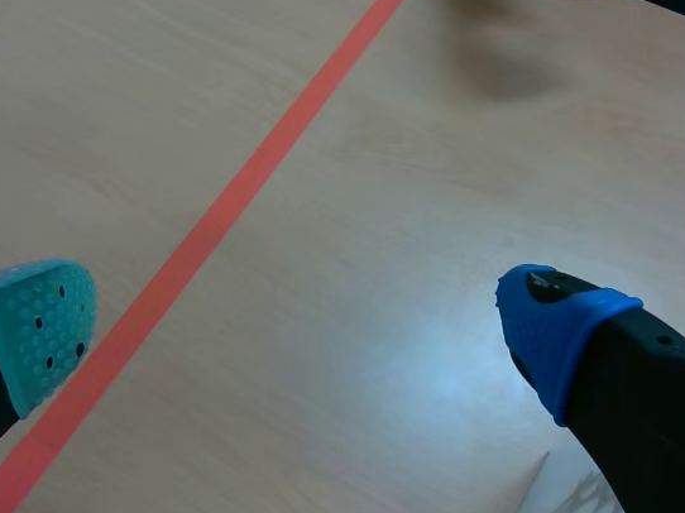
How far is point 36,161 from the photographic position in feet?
1.10

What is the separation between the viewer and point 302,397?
0.905 ft

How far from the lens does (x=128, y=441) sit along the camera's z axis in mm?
260

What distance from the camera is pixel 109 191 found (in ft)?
1.09

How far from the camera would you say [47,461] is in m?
0.25

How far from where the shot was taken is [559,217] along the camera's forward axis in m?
0.35

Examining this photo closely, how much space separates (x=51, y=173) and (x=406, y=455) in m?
0.29

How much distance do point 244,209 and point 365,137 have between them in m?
0.11

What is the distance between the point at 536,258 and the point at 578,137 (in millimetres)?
122

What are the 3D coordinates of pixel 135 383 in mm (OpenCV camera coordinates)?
(-116, 71, 274)

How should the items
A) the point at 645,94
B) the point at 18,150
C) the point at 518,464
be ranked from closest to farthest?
1. the point at 518,464
2. the point at 18,150
3. the point at 645,94

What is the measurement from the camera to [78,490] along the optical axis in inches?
9.71

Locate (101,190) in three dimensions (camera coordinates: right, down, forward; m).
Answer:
(-0.162, -0.044, 0.331)

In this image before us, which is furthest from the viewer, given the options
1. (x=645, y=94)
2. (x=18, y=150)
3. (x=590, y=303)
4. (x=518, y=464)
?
(x=645, y=94)

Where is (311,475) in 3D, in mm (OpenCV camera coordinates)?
(-16, 116, 257)

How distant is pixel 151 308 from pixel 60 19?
27.5cm

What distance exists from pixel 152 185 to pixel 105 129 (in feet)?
0.20

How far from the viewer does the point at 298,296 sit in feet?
1.00

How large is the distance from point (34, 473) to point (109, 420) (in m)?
0.04

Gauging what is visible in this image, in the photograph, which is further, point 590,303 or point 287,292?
point 287,292

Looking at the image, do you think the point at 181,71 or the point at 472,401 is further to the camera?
the point at 181,71

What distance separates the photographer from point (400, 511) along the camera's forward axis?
0.825 ft
